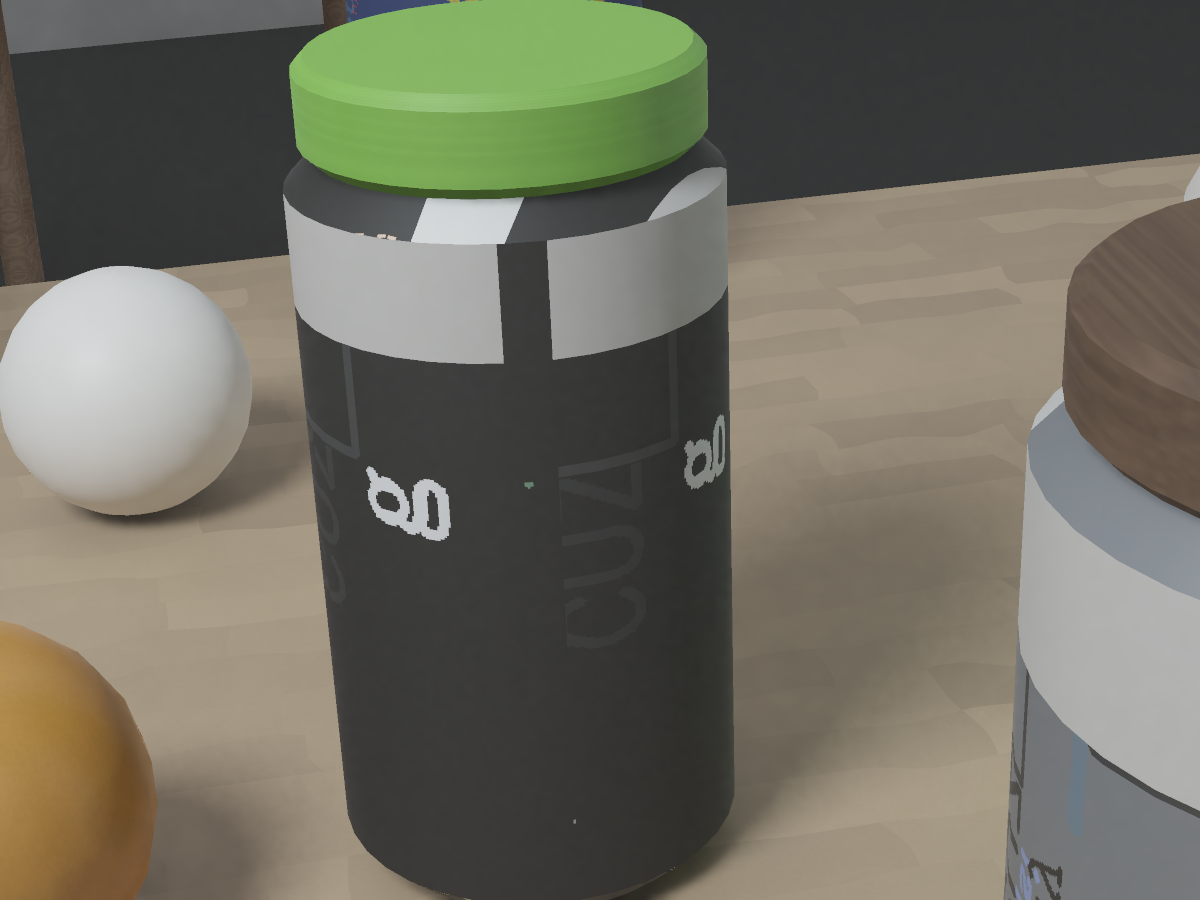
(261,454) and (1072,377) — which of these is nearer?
(1072,377)

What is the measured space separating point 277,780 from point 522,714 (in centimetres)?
7.9

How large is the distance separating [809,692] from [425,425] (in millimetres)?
129

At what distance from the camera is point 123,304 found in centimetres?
45.9

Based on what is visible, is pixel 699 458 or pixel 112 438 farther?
pixel 112 438

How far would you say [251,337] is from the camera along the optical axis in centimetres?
58.7

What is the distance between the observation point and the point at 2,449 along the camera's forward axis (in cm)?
52.3

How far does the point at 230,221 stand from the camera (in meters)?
2.696

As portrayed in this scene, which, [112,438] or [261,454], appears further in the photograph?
[261,454]

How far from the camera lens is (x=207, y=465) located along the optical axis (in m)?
0.471

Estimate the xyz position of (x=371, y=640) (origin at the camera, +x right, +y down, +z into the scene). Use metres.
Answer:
(-0.036, 0.030, 0.328)

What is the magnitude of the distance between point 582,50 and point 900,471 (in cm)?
20.9

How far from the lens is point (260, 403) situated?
0.544 metres

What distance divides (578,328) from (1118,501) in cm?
10.6

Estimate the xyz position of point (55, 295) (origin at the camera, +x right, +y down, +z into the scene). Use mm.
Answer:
(-121, -34, 466)

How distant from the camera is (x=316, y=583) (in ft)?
1.485

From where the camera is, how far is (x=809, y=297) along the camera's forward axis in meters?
0.599
